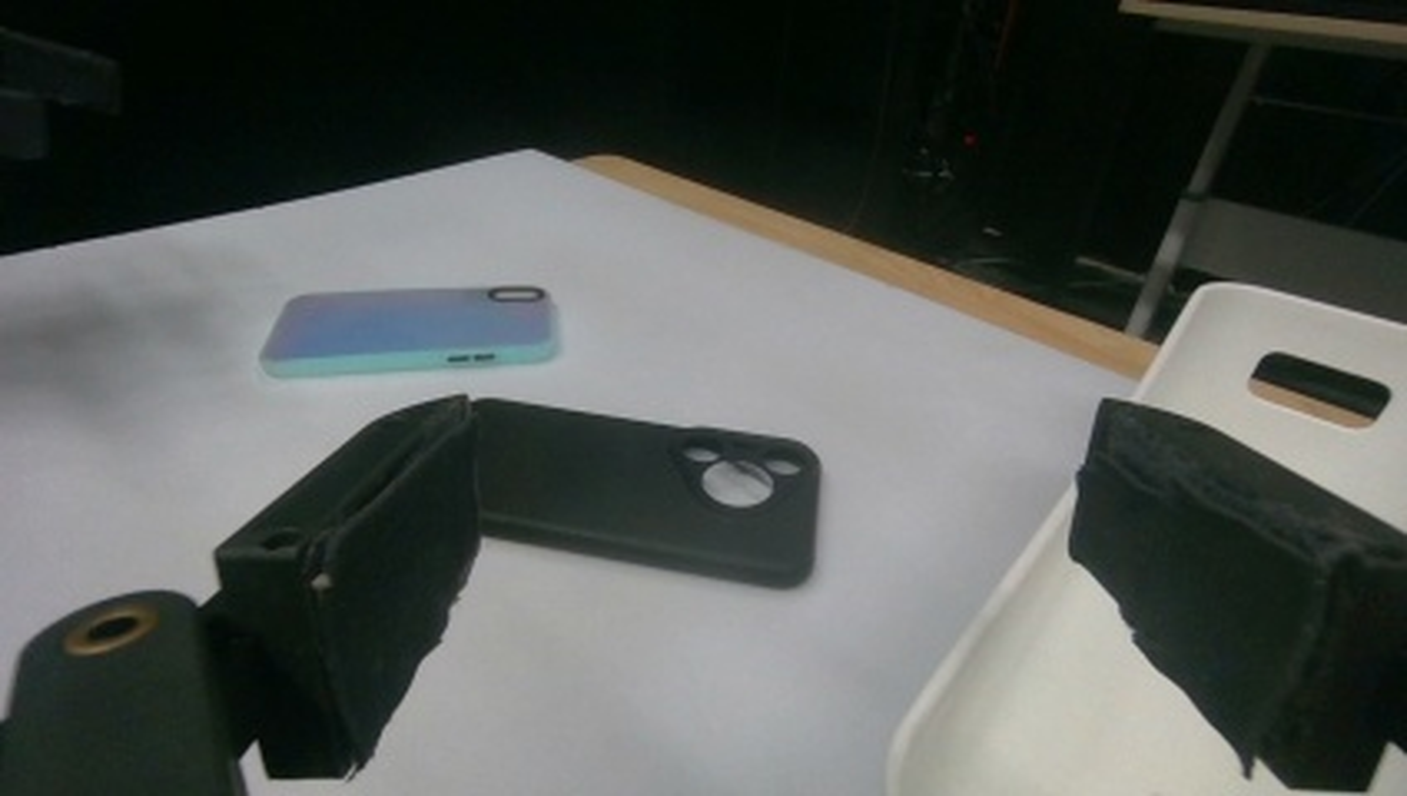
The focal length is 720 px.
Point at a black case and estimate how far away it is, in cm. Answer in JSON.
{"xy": [648, 485], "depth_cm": 29.0}
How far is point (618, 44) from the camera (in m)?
1.421
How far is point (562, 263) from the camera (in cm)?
48.1
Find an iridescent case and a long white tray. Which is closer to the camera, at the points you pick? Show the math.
Iridescent case: at (413, 330), depth ≈ 38.4 cm
Long white tray: at (1060, 664), depth ≈ 23.7 cm
Comparison: 23.7 < 38.4
Answer: long white tray
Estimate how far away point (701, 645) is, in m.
0.242
